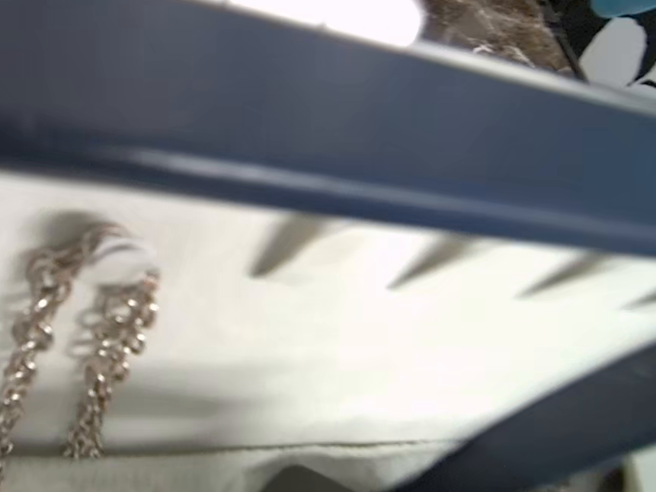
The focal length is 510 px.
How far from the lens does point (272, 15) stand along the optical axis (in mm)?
54

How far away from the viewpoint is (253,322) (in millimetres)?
85

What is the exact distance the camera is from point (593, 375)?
0.478ft

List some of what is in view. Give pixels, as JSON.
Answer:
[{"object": "thin silvery link chain", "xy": [24, 356]}]

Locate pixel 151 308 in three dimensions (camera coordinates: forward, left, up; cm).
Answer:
(7.3, 2.6, -0.9)

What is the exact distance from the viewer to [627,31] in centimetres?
69.0

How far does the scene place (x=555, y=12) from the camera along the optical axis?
0.724 m

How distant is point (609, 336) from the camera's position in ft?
0.417

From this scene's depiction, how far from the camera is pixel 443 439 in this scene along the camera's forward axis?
171 mm

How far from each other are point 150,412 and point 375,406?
0.055 metres

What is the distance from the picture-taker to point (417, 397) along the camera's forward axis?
0.443 ft

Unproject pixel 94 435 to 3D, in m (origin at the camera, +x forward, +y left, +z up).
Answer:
(0.102, 0.050, -0.039)
